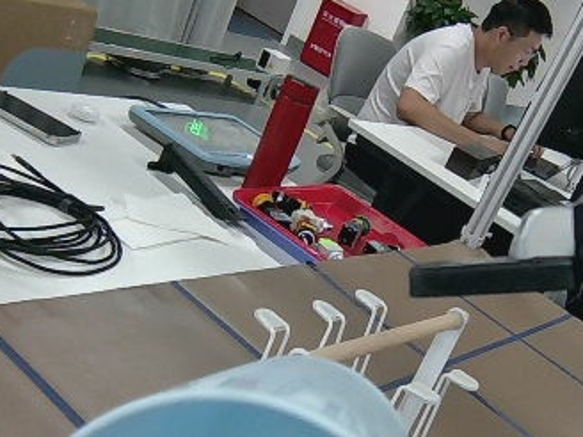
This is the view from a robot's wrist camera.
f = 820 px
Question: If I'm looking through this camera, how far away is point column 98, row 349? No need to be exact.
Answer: 77 centimeters

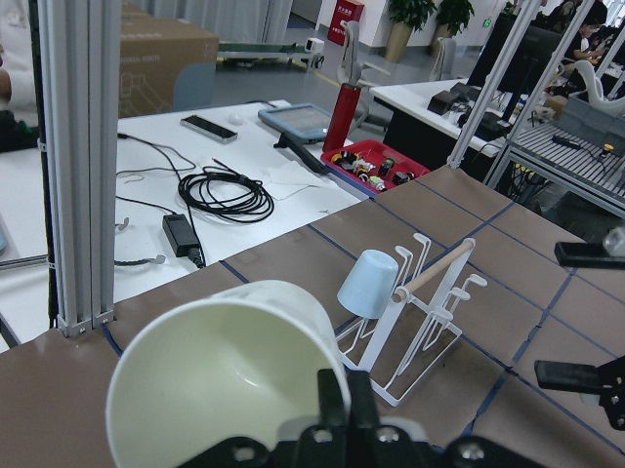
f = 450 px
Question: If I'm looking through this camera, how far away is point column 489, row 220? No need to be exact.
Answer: 122 centimeters

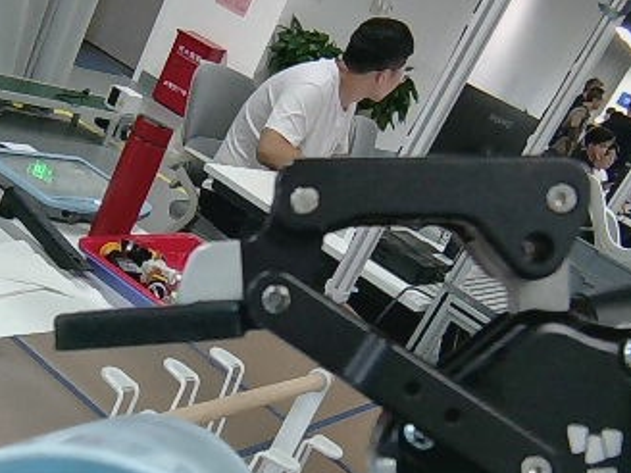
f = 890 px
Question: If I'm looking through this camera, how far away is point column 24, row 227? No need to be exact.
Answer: 134 centimeters

